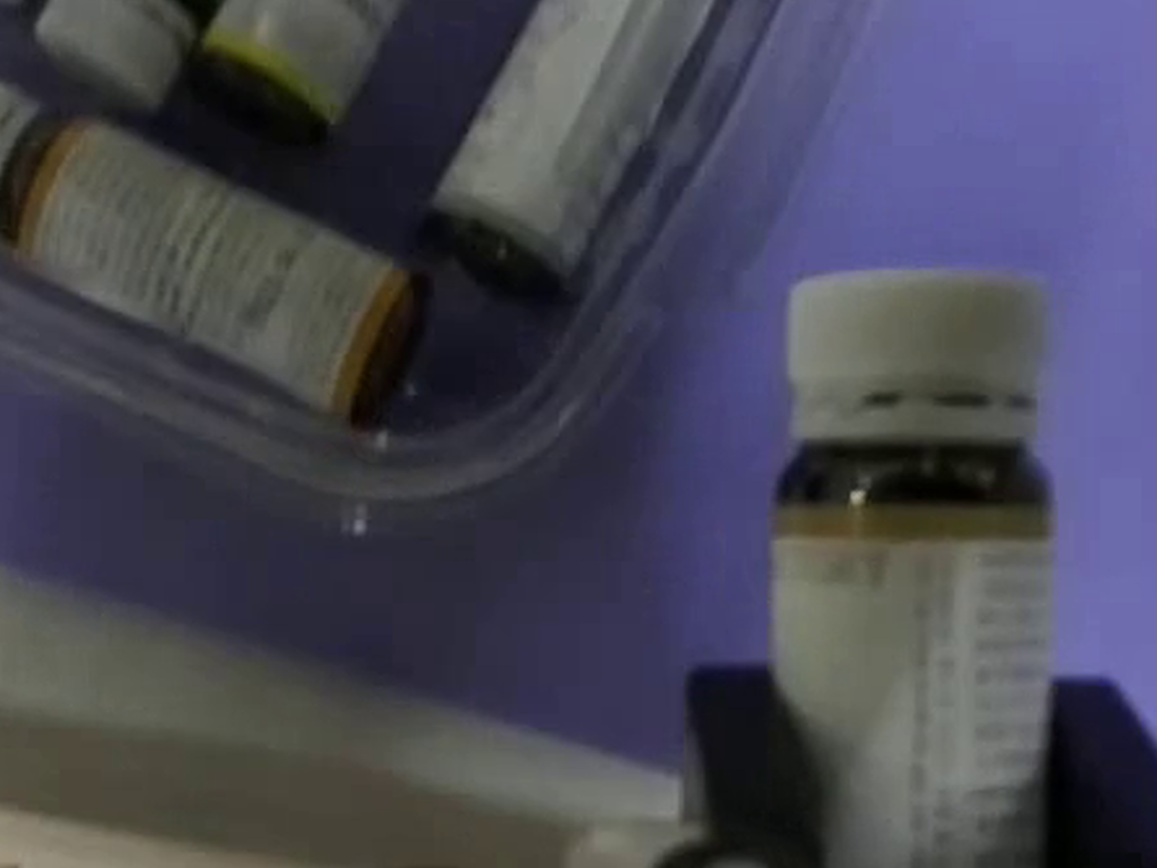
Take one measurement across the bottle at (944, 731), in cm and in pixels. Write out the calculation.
Actual size ≈ 2.0 cm
Edge pixels: (800, 727), (1047, 734)
Apparent size = √((1047 - 800)² + (734 - 727)²) = 247 px
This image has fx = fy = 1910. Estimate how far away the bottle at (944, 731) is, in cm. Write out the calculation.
Depth = focal length · actual size / apparent size = 1910 · 2.0 / 247 = 15.5 cm
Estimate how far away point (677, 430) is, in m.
0.31
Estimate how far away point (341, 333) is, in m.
0.28
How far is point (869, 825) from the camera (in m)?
0.16
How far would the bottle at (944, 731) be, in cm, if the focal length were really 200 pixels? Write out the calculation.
Depth = focal length · actual size / apparent size = 200 · 2.0 / 247 = 1.6 cm
